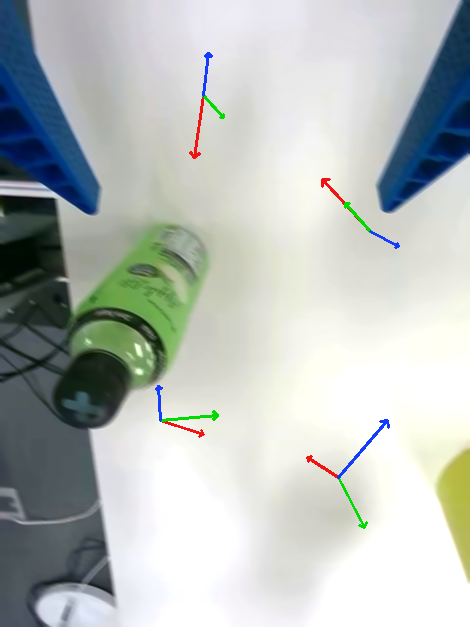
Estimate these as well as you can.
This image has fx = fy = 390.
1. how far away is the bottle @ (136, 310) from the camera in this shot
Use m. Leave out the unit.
0.205
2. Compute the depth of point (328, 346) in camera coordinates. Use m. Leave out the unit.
0.394
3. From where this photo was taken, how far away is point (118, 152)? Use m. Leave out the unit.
0.322
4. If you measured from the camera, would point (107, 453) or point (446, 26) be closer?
point (446, 26)
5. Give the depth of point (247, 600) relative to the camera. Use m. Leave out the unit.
0.629
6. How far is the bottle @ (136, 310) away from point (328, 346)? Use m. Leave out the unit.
0.242
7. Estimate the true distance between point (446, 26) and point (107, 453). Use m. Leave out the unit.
0.541
